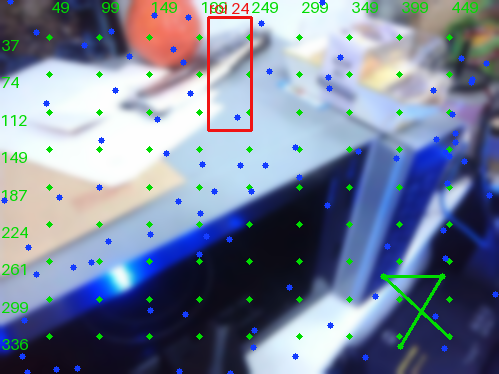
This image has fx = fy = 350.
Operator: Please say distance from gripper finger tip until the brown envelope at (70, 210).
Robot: Approx. 6.4 inches.
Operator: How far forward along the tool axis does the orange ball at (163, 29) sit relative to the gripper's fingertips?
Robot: Approx. 11.7 inches.
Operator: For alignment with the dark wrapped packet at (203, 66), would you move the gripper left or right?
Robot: Left.
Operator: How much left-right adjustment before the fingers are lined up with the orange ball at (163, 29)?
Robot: Left: 3.2 inches.
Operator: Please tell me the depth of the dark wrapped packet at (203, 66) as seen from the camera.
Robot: Approx. 14.2 inches.
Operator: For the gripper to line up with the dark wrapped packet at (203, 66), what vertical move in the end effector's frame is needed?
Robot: Up: 0.5 inches.
